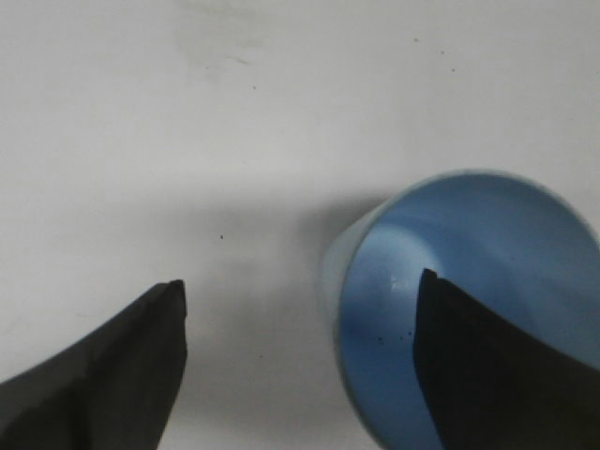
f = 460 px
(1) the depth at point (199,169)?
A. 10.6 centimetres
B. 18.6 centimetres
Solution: B.
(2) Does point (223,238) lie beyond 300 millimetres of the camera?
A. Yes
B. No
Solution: B.
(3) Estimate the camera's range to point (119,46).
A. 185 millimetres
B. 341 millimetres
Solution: A.
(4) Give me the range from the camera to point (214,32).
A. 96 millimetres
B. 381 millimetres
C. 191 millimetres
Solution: C.
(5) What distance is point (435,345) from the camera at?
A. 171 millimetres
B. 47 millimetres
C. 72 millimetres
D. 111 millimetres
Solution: D.
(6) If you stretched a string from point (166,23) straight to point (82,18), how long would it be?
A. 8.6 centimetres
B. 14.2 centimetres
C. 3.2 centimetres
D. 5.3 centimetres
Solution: C.
